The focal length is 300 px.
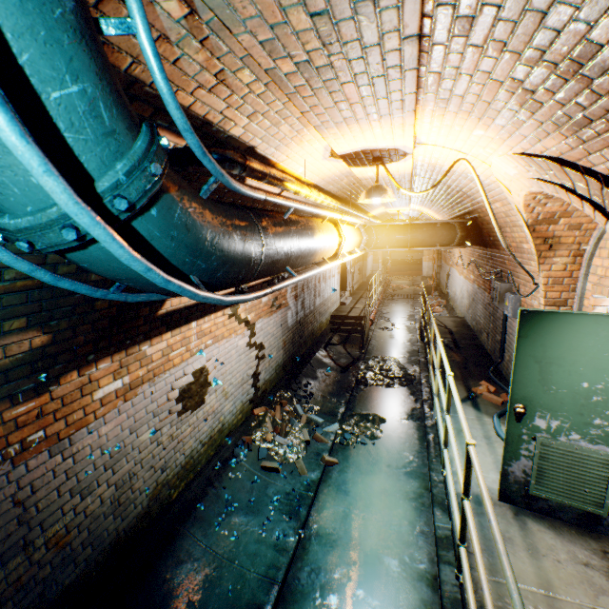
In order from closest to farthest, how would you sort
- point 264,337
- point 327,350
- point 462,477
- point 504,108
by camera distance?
point 504,108 → point 462,477 → point 264,337 → point 327,350

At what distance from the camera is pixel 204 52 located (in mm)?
1591

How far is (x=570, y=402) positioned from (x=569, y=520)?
1236 mm

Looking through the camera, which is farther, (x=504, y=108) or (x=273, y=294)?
(x=273, y=294)

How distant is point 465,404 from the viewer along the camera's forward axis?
5133 millimetres

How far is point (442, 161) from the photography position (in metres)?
4.01

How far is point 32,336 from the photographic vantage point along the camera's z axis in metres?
2.20

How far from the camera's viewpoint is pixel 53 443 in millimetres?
2447

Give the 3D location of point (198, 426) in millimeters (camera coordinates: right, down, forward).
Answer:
(-1469, 1693, 4215)

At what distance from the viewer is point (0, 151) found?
68 cm

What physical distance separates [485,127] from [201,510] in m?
5.21

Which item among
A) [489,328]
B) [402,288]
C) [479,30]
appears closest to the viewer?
[479,30]

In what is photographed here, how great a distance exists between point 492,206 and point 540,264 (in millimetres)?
1382

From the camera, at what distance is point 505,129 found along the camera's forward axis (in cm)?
242

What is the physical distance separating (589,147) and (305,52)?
192 cm

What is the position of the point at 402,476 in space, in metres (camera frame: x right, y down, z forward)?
(1.60, 2.79, 4.95)

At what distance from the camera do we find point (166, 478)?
3682mm

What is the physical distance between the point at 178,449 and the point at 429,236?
5.41 metres

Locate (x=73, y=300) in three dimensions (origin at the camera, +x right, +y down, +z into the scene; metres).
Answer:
(-1.82, -0.03, 2.40)

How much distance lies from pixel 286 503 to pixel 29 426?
336cm

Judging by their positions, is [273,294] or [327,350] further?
[327,350]

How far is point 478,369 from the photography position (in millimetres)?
6426

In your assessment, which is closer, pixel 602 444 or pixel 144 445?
pixel 602 444
